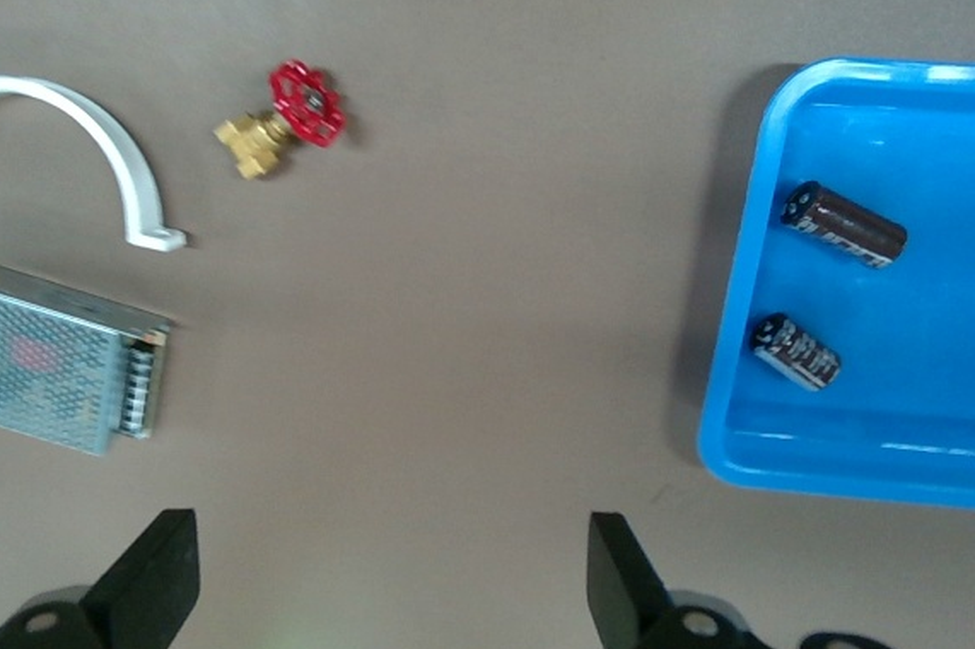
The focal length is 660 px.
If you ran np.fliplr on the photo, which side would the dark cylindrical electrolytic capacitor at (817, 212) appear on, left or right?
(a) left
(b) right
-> a
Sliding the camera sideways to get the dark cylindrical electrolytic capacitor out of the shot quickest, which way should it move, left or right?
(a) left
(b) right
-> a
